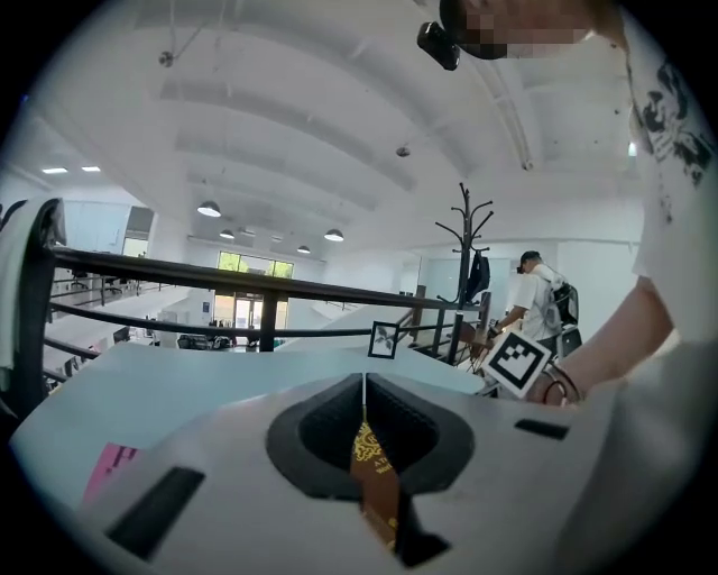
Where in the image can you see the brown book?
(370, 461)

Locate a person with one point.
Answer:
(539, 298)

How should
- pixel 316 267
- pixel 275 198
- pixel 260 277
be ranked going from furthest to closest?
1. pixel 316 267
2. pixel 275 198
3. pixel 260 277

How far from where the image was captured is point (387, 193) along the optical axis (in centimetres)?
420.6

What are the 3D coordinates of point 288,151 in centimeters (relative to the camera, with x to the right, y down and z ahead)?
(-156.3, -297.2, 289.3)

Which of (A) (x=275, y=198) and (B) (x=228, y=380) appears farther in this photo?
(A) (x=275, y=198)

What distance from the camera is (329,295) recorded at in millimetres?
789

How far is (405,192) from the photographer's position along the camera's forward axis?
3968 mm

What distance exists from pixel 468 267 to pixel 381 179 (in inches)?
148.22

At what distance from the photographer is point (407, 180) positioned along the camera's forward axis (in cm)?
360.8

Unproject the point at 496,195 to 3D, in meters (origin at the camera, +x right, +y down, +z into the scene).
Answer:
(2.451, -1.678, 2.353)

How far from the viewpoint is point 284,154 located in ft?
9.798

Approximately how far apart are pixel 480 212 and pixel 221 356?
379.4 cm

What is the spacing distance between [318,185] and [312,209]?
1.259 meters

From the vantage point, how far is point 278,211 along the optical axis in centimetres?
523.4

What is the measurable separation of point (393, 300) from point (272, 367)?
76.5 centimetres

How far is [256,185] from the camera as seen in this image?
391.6 centimetres

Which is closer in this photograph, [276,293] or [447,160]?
[276,293]

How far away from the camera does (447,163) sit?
8.639ft
